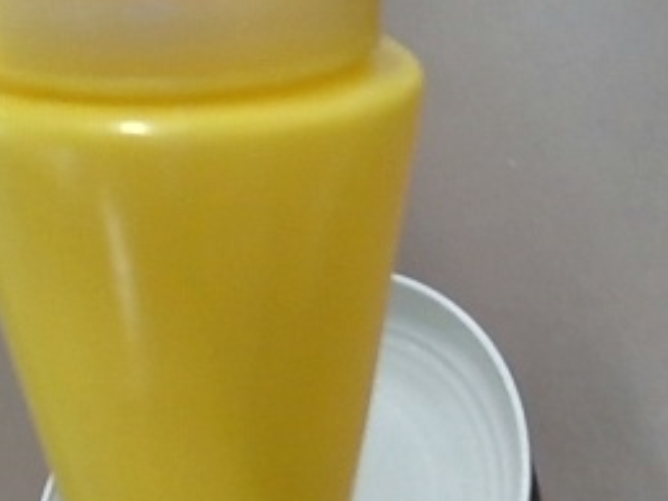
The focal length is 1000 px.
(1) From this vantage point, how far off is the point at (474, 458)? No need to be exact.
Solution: 34 centimetres
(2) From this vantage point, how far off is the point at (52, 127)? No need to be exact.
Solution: 7 centimetres
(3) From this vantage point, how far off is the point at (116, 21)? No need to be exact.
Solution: 7 centimetres
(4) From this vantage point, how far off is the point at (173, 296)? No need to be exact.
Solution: 7 centimetres
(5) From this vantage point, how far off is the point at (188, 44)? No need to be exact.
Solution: 7 centimetres
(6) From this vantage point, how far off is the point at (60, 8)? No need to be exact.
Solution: 7 centimetres
